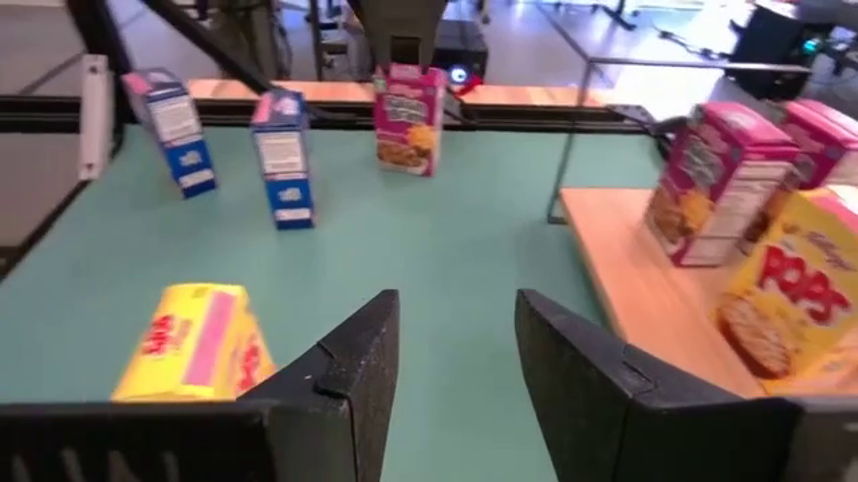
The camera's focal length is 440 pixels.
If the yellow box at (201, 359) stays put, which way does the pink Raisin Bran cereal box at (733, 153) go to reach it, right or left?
Left.
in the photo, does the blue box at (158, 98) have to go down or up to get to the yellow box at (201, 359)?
Down.
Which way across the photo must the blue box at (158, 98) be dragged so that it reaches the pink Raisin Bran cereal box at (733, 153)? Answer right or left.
Right.
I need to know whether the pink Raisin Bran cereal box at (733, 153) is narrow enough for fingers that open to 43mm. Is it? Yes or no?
No.
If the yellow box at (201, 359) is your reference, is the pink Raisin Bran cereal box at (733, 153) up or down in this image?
Up.
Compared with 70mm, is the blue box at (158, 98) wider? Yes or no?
No.
